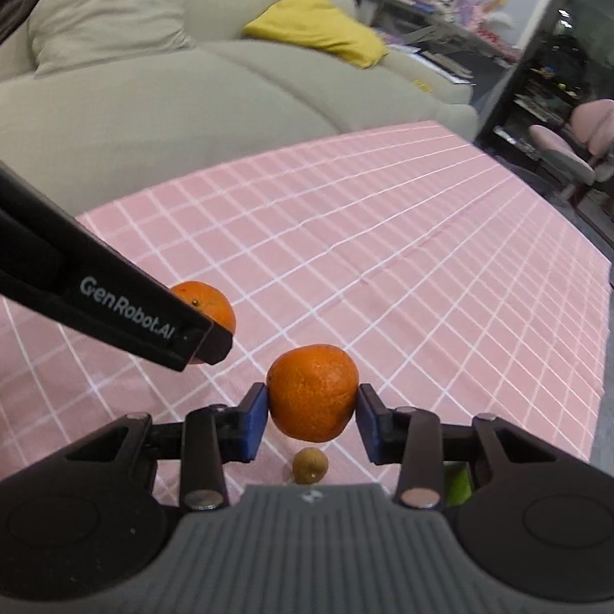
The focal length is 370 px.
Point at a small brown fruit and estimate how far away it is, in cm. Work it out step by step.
Position in the image: (311, 465)
Opposite edges: (291, 464), (328, 468)
Span in pixels = sqrt((328 - 291)^2 + (468 - 464)^2) = 37 px
True span: about 2.4 cm
Distance = focal length * true span / span in pixels = 370 * 2.4 / 37 = 24.0 cm
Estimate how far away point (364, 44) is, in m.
1.019
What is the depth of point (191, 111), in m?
0.523
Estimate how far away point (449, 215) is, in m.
0.529
